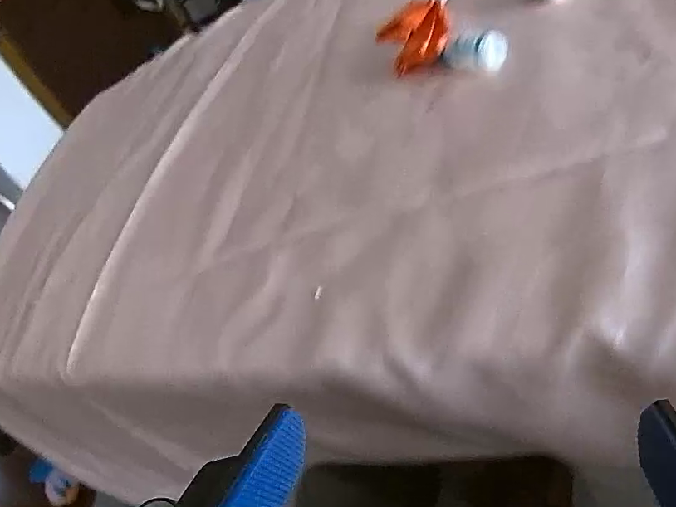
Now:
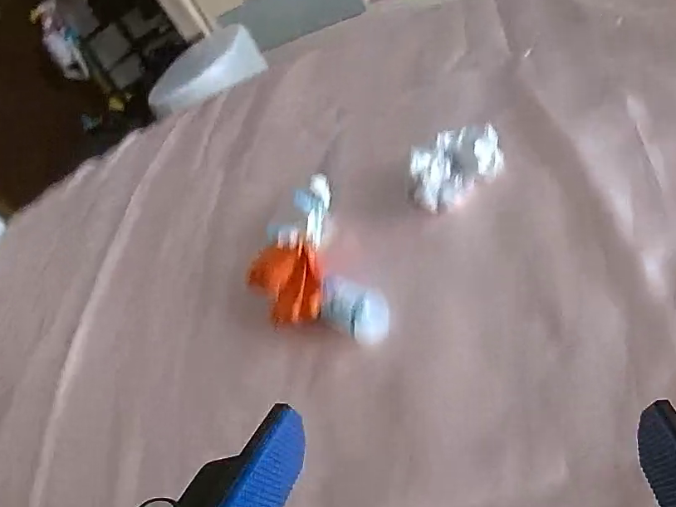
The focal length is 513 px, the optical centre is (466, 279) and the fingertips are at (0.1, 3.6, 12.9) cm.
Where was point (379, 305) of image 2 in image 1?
[499, 39]
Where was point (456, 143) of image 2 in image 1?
out of view
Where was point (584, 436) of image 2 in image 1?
out of view
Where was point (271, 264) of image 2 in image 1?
[404, 15]
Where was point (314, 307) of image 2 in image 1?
[440, 45]
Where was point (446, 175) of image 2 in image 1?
out of view
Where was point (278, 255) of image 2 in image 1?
[412, 8]
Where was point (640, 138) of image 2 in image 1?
out of view
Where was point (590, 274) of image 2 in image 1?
[672, 28]
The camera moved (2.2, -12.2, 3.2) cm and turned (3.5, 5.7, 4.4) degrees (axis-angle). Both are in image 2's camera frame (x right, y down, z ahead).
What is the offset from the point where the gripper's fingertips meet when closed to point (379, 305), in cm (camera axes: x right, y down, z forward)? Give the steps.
Same point in image 1: (499, 39)
Lens distortion: too large to triangulate
Estimated depth ≈ 22.6 cm
Right of the camera = (x - centre x) * depth / focal length = (379 - 466) * 22.6 / 513 = -3.8 cm
Down from the camera = (y - centre y) * depth / focal length = (305 - 279) * 22.6 / 513 = 1.1 cm
From the fingertips = (right, down, depth) - fingertips = (-3.8, 1.1, 22.6) - (0.1, 3.6, 12.9) = (-3.9, -2.5, 9.7) cm
Between the fingers? no
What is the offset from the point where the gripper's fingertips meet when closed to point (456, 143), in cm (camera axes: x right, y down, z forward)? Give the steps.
Same point in image 1: out of view, so can't triangulate
Estimated depth ≈ 25.7 cm
Right of the camera ≈ -0.5 cm
Down from the camera ≈ -7.0 cm
From the fingertips = (right, down, depth) - fingertips = (-0.5, -7.0, 25.7) - (0.1, 3.6, 12.9) = (-0.6, -10.6, 12.8) cm
Between the fingers? no
